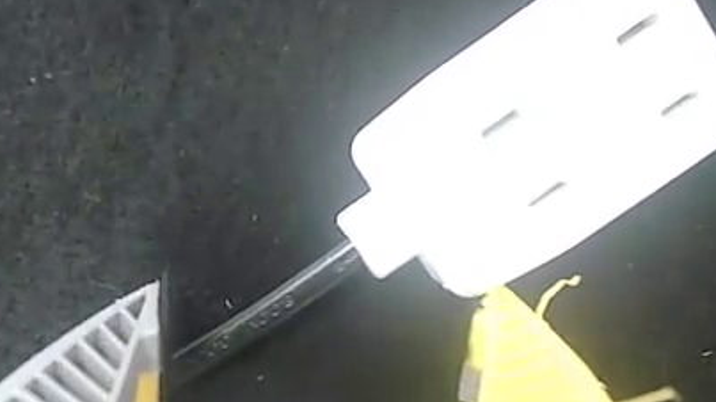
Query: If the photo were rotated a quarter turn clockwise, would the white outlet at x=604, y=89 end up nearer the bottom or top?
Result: bottom
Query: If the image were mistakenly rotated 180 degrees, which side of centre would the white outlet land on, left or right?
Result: left
